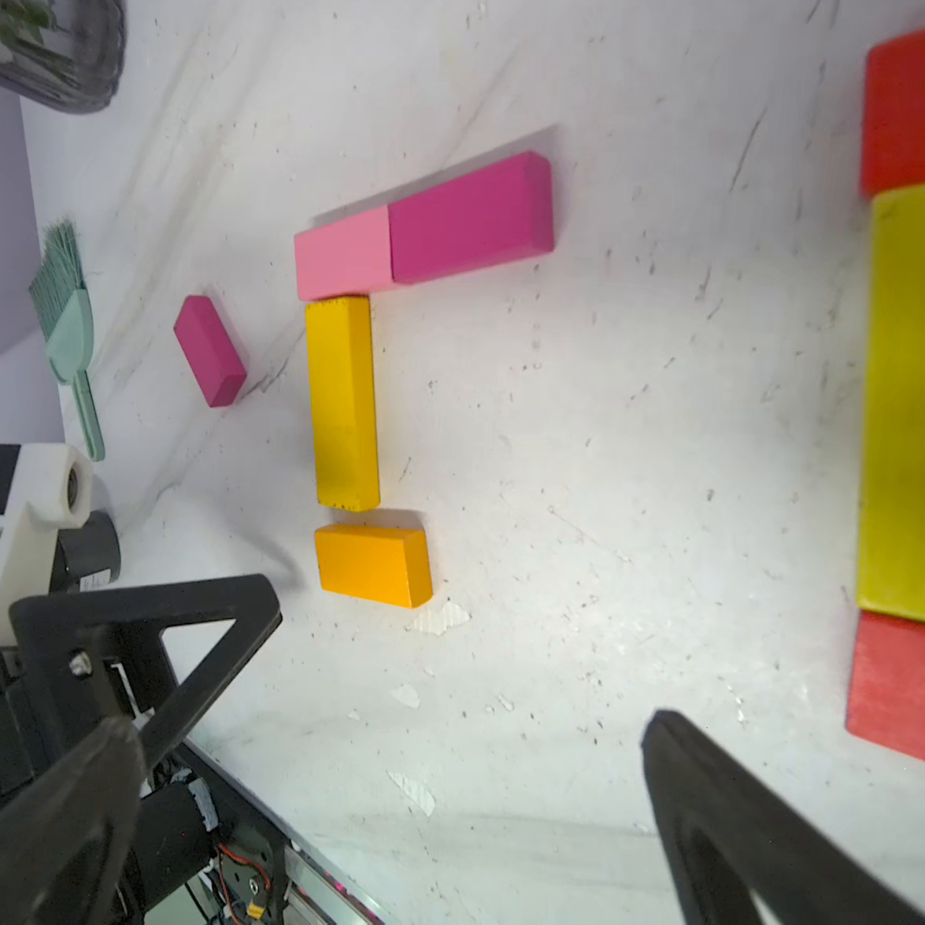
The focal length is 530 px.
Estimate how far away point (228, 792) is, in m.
0.40
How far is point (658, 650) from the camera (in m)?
0.17
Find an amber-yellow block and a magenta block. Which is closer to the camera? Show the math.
Amber-yellow block: at (372, 562), depth ≈ 23.9 cm
Magenta block: at (482, 221), depth ≈ 18.1 cm
Compare the depths: 18.1 < 23.9
Closer to the camera: magenta block
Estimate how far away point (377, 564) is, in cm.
23.7
